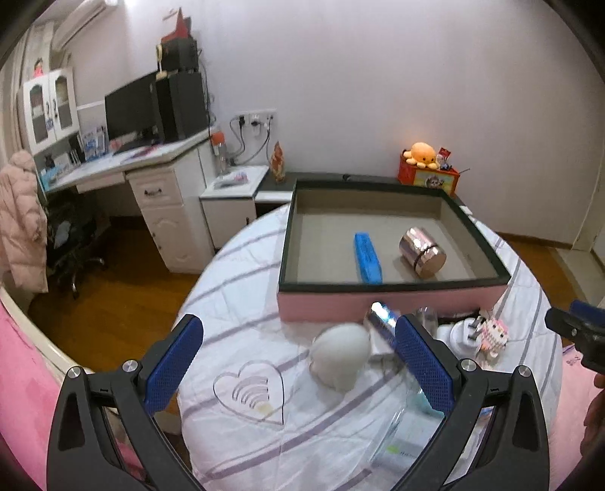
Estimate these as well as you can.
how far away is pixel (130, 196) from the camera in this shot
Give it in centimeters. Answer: 164.0
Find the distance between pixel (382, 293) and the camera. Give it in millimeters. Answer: 209
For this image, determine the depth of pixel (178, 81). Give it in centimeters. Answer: 80.2
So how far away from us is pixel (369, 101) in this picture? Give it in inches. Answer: 41.8
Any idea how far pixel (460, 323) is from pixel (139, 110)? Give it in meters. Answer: 1.669
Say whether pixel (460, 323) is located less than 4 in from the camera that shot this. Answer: Nope.
